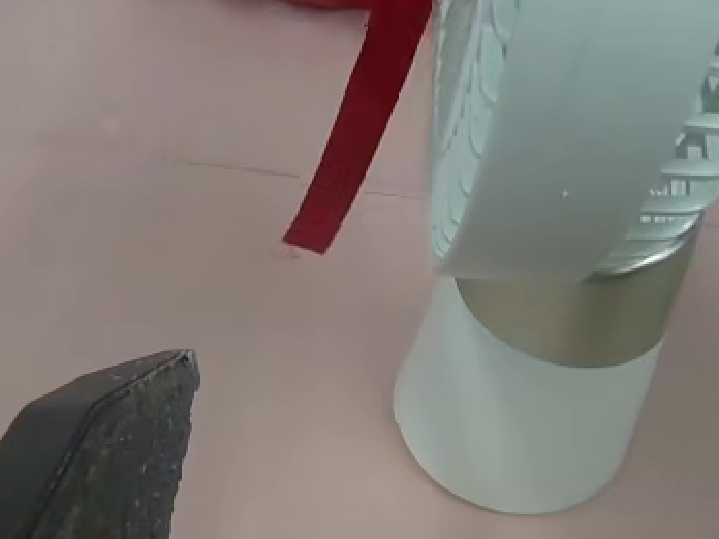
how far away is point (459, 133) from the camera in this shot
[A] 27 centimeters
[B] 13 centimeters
B
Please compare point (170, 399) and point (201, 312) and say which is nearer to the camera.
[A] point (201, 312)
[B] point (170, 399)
B
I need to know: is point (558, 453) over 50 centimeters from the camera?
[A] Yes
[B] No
B
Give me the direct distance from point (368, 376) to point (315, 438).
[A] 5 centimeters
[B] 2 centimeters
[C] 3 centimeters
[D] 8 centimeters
C
